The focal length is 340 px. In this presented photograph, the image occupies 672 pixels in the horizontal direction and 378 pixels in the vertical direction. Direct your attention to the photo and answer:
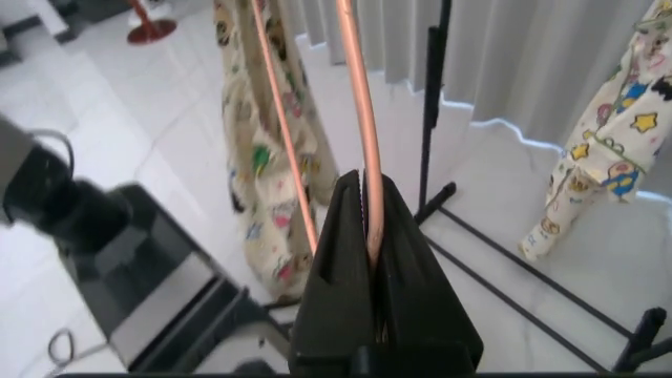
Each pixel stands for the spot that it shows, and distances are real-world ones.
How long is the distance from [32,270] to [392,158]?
1.561 meters

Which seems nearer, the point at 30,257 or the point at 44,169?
the point at 44,169

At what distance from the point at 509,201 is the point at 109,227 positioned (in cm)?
127.1

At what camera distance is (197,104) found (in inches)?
74.90

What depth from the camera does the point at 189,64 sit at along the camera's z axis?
2175 mm

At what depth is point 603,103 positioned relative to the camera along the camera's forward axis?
611 millimetres

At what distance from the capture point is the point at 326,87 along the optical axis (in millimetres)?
1871

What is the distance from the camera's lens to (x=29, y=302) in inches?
49.81

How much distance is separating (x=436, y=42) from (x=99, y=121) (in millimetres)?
2019

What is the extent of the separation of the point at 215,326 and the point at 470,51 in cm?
143.8

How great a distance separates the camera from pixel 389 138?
1572 mm

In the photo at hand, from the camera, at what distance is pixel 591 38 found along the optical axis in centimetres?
106.0

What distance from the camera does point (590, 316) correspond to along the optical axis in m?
0.989

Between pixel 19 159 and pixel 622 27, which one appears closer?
pixel 19 159

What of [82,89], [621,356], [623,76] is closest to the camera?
[623,76]

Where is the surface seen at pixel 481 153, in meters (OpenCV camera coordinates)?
(0.629, -0.144, 1.432)

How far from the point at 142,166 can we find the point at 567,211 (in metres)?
1.741

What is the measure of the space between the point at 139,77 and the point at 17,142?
7.117 feet

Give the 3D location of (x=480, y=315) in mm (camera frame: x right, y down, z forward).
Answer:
(457, 396, 1042)

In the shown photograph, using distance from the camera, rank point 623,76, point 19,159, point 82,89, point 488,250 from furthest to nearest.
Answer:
point 82,89 → point 488,250 → point 623,76 → point 19,159

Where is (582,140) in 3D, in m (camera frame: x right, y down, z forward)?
(0.497, -0.095, 0.667)

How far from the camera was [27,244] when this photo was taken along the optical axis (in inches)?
56.84
